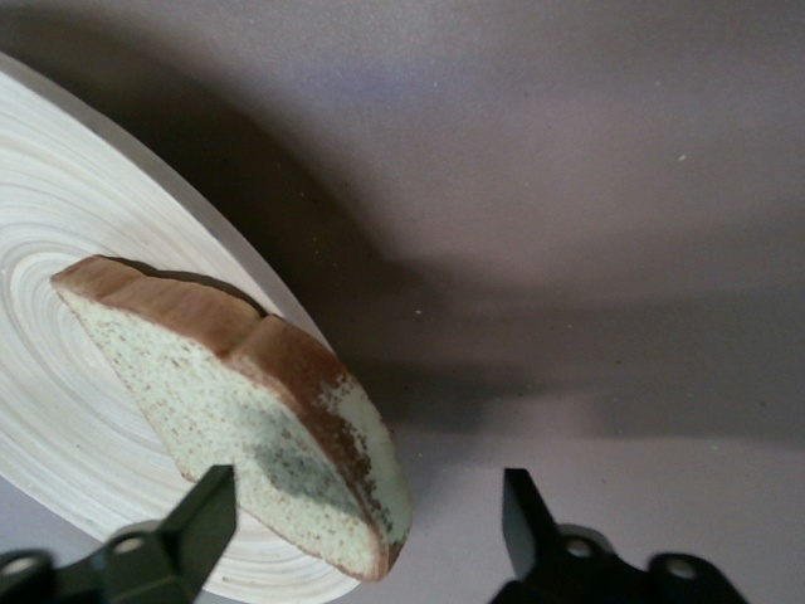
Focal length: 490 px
To reach the bread, does the plate at (84, 191) need to go left or right, judging by the image? right
in the picture, is the bread down or up relative to the plate at (84, 191)? down
